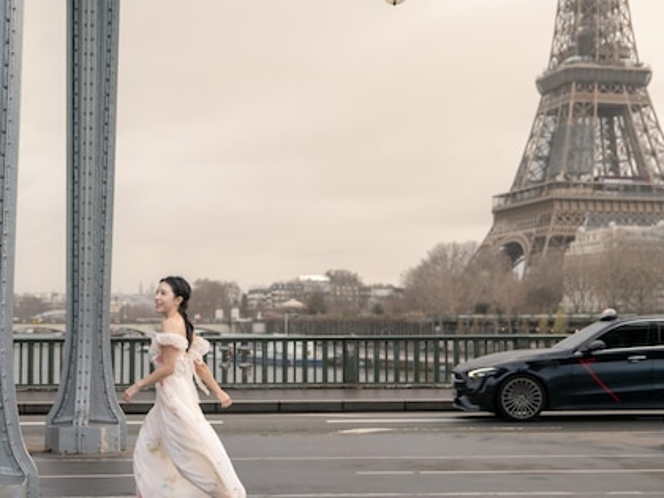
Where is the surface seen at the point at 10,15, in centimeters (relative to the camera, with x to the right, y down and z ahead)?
(-218, -158, 830)

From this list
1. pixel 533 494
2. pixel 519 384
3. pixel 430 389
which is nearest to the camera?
pixel 533 494

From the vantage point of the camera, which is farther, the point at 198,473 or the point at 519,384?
the point at 519,384

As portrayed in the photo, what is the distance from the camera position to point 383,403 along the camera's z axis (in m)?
18.3

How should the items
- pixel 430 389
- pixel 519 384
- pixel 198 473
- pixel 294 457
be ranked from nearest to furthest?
pixel 198 473, pixel 294 457, pixel 519 384, pixel 430 389

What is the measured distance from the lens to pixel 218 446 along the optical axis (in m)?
7.66

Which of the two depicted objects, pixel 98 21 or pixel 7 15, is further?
pixel 98 21

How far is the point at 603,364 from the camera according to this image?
53.6 ft

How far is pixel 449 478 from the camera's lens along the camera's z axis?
10.3 meters

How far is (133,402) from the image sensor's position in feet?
59.7

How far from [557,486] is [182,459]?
3.54 m

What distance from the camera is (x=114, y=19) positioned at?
12.5 m

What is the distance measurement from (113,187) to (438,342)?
1036 cm

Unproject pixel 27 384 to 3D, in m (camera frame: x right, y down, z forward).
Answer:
(-5.25, 2.34, 21.08)

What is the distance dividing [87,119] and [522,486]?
5.68 metres

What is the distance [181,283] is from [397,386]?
45.7ft

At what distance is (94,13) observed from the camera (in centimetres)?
1235

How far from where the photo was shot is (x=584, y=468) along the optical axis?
36.0ft

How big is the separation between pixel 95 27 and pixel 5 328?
16.4ft

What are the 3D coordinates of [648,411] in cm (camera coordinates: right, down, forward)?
(468, 241, 1812)

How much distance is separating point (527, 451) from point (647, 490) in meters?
2.97

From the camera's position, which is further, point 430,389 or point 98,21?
point 430,389

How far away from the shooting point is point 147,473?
7658 millimetres
